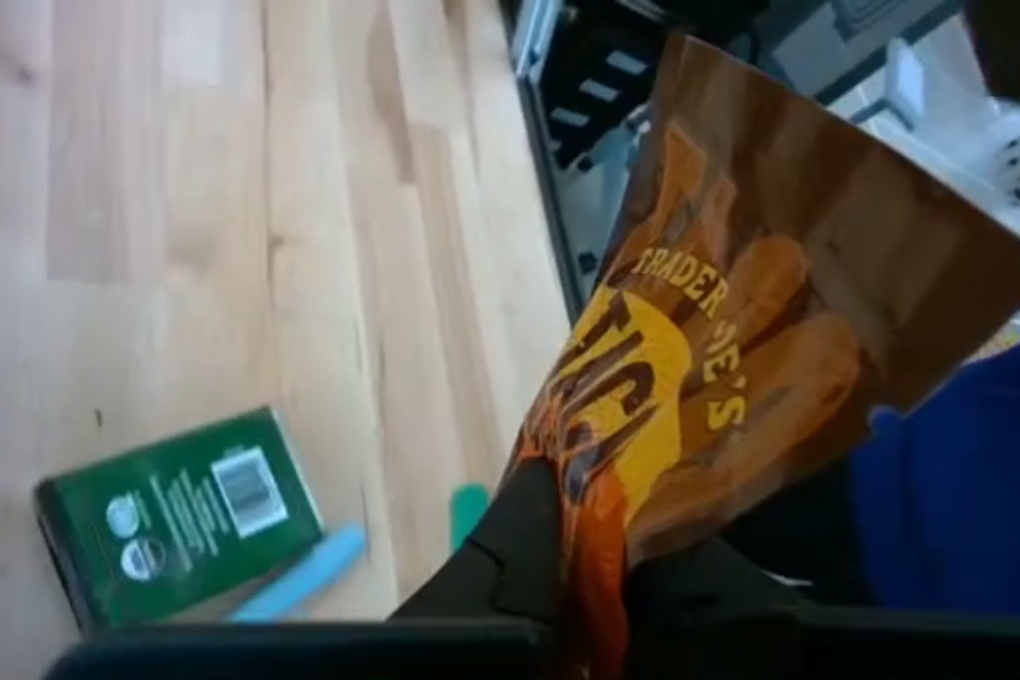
Q1. The green box or the orange snack bag, farther from camera?
A1. green box

Q2. Tell me how far it is between the orange snack bag @ (x=759, y=345) and the green box @ (x=174, y=512). [inches] A rough figure will do. Number only.
A2. 8

Q3. In this image, is the green box narrower than 1 in?
A3. Nope.

Q4. distance camera the pale blue spoon
[inches] A rough figure will do. Number only.
A4. 10

